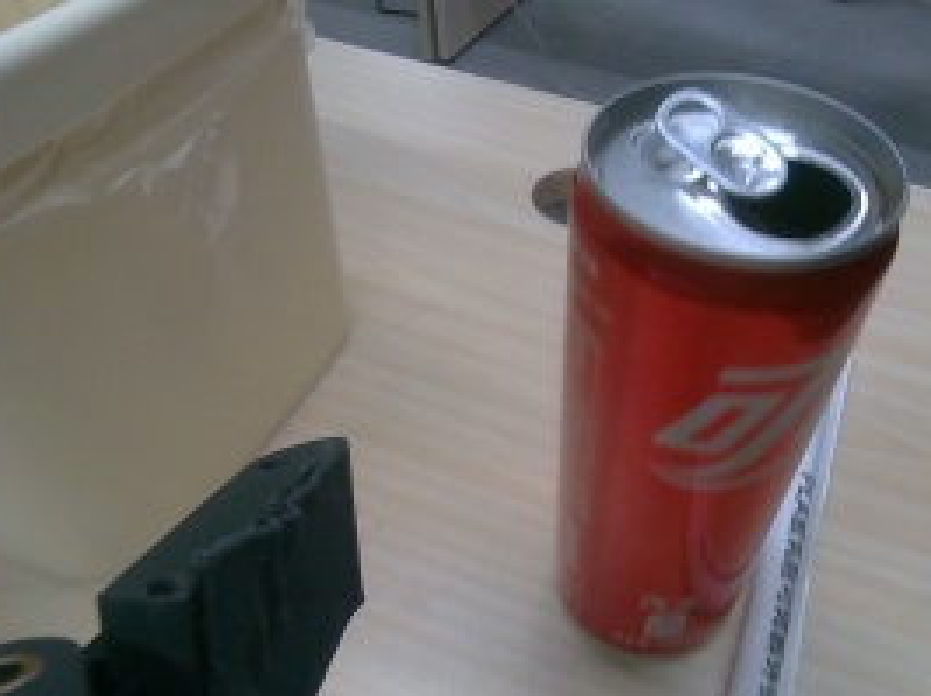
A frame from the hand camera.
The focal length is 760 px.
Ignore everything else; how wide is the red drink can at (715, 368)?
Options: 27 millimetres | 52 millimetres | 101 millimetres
52 millimetres
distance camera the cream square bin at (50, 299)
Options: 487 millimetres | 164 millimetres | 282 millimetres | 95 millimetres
164 millimetres
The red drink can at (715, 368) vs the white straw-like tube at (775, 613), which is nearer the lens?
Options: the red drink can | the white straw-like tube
the red drink can
